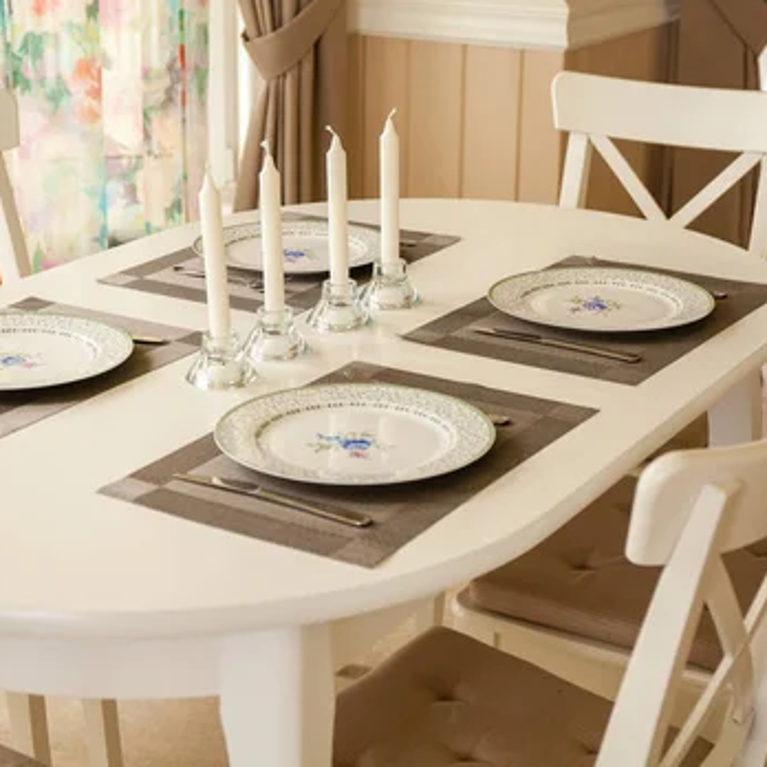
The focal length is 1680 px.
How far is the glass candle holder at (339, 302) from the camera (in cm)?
201.6
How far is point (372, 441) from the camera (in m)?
1.691
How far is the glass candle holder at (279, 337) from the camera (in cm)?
192.0
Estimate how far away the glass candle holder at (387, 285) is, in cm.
210.0
